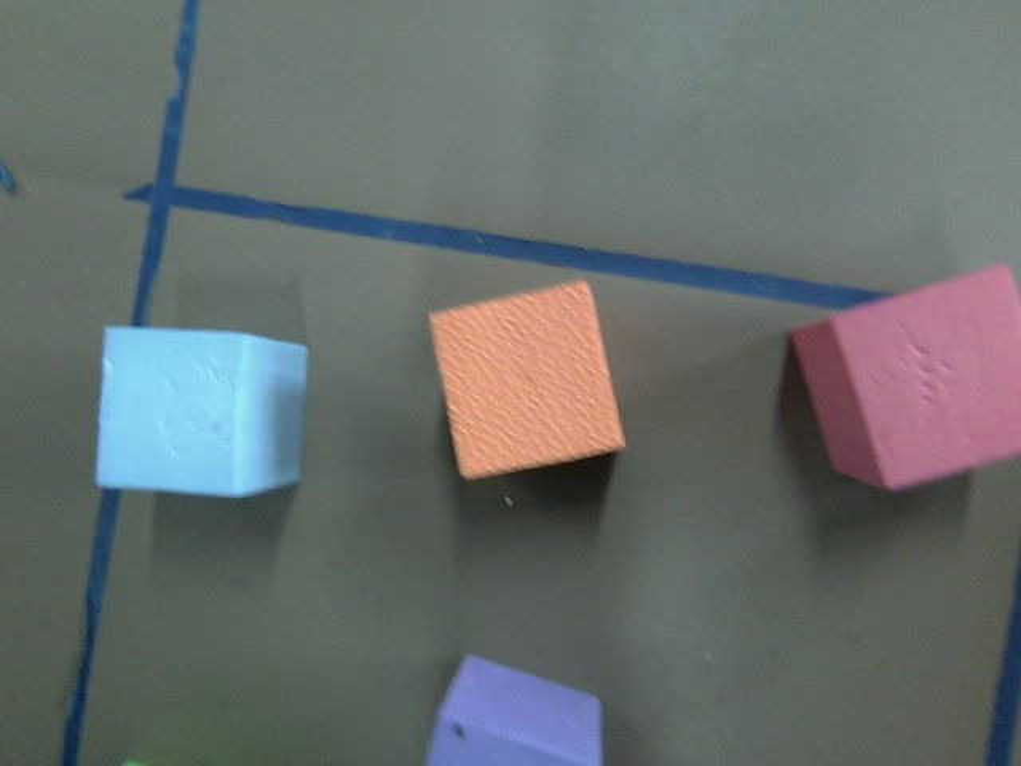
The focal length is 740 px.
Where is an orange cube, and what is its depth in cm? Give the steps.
Pixel: (522, 358)
Endpoints: (508, 298), (543, 465)
Apparent size = sqrt((543 - 508)^2 + (465 - 298)^2) = 171 px
Actual size: about 6.1 cm
Depth = focal length * actual size / apparent size = 740 * 6.1 / 171 = 26.4 cm
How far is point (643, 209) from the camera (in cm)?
32.0
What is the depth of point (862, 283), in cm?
30.7
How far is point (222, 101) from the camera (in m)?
0.345
